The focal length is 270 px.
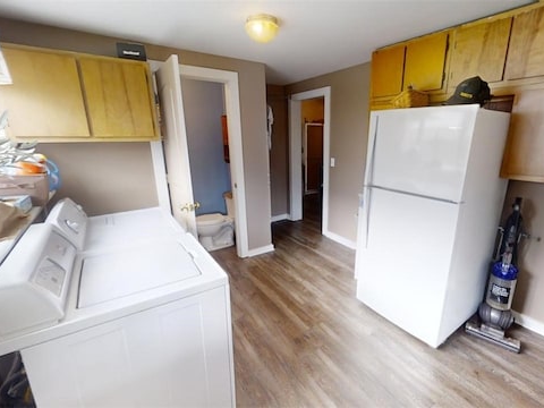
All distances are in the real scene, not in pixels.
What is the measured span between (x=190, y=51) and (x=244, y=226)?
1853mm

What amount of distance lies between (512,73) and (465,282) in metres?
1.40

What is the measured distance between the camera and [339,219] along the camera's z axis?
3594 millimetres

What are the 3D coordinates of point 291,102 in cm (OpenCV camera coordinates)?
(34, -156, 412)

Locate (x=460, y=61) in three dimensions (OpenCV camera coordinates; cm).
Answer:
(136, -102, 177)

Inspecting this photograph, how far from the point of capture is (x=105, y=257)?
147 centimetres

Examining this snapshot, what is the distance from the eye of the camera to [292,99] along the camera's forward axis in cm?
406

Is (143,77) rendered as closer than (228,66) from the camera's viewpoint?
Yes

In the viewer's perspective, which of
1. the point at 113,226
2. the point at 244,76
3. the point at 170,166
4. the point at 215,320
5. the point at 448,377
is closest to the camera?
the point at 215,320

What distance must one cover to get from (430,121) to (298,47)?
1453 millimetres

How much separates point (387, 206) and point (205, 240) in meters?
2.38

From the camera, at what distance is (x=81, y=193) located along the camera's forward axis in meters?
2.38

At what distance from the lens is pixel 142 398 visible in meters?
1.17

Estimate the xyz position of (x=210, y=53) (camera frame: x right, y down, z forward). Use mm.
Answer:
(-575, -1468, 2716)

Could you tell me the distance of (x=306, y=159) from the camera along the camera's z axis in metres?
5.93

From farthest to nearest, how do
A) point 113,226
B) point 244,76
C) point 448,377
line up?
point 244,76 → point 113,226 → point 448,377

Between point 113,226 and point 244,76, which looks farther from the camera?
point 244,76

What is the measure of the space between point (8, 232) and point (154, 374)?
0.87 m

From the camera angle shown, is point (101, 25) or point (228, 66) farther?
point (228, 66)

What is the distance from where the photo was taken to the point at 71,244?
1491 millimetres

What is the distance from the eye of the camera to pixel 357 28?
1963 mm

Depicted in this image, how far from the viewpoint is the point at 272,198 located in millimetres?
4577

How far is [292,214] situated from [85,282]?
3.59 metres
